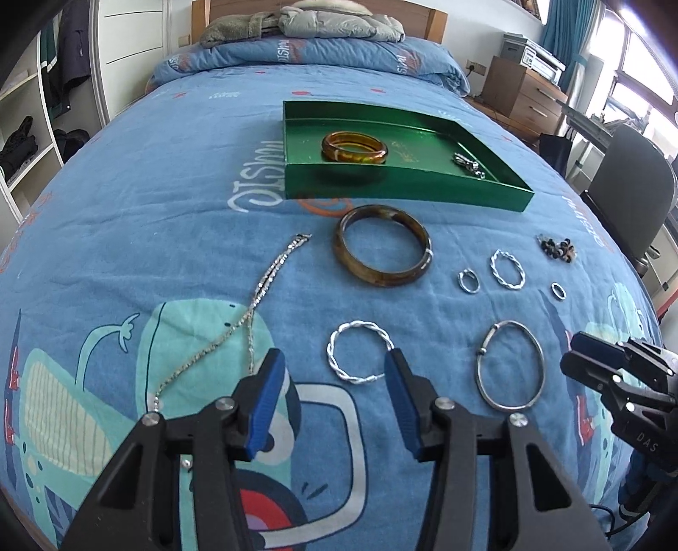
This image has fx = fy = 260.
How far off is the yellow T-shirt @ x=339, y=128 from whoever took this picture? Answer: I can't tell, because I don't see any yellow T-shirt.
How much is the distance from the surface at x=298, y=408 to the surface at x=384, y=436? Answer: 5.0 centimetres
